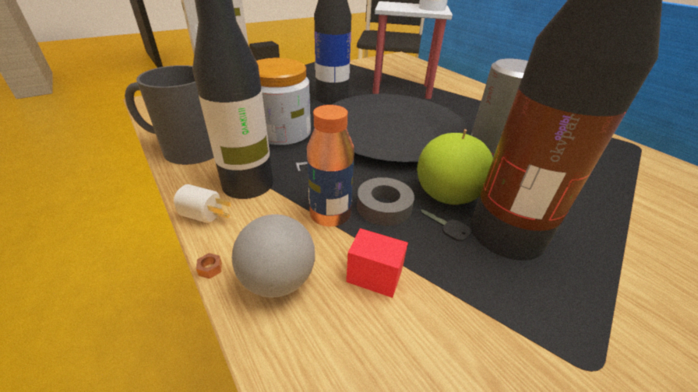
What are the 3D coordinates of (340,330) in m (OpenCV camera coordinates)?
(-0.006, 0.105, 0.262)

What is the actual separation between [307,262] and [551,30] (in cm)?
24.1

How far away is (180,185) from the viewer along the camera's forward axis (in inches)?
15.70

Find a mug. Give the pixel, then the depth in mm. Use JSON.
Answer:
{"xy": [172, 113], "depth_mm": 388}

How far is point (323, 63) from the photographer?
1.823 feet

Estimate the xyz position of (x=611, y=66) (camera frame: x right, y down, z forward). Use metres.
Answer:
(0.165, -0.082, 0.212)

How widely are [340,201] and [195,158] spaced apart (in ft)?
0.715

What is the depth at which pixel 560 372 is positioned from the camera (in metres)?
0.243

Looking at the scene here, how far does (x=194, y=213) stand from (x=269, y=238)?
0.433 feet

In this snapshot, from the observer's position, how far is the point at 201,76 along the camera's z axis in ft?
0.982

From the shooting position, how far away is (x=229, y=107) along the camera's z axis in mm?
314

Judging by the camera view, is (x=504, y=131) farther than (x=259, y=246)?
Yes

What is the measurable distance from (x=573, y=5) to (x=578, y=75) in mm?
46

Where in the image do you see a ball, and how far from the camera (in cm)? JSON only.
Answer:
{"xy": [273, 255], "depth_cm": 24.4}

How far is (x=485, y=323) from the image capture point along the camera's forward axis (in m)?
0.271

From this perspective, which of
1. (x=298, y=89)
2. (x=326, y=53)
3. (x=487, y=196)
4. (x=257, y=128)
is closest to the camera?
(x=487, y=196)

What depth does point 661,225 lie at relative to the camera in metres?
0.374

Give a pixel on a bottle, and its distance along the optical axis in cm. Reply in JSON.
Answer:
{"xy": [330, 166], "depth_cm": 30.6}

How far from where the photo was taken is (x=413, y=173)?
0.435 meters

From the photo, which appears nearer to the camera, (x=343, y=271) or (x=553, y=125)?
(x=553, y=125)
